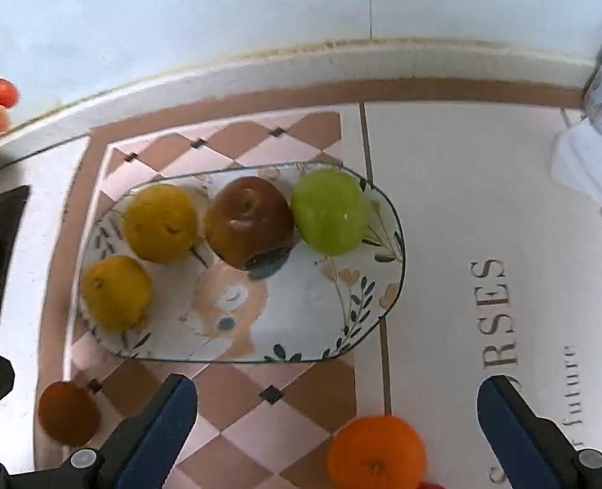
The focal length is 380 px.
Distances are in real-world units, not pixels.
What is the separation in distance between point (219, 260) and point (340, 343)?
0.124m

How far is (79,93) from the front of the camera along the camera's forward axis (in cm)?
38.0

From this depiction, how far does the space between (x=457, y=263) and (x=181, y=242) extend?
0.709 feet

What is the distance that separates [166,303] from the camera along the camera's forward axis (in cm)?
30.1

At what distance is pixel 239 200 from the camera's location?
26.1 cm

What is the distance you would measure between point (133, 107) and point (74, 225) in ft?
0.495

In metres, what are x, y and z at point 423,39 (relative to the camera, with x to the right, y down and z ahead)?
(0.120, -0.214, 0.337)

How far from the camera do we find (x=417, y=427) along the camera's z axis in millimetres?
239

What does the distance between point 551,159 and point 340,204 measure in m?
0.232

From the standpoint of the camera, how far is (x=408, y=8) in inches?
11.94

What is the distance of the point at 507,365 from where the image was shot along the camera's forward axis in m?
0.245

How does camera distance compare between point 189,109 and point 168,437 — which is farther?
point 189,109

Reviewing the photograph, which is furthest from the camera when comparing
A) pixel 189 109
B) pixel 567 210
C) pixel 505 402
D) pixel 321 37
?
pixel 189 109

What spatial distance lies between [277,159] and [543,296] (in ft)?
0.870

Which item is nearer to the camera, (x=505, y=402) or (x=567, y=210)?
(x=505, y=402)

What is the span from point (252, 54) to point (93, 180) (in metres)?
0.224

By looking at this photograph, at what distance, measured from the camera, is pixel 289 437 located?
0.251 metres

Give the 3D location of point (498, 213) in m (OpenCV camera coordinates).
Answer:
(0.168, -0.030, 0.295)

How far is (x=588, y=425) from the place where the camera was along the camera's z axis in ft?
0.686

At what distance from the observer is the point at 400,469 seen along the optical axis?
0.190 m

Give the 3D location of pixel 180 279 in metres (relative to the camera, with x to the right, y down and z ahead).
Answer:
(-0.102, 0.028, 0.308)

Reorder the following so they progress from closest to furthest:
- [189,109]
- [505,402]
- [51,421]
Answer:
[505,402] < [51,421] < [189,109]
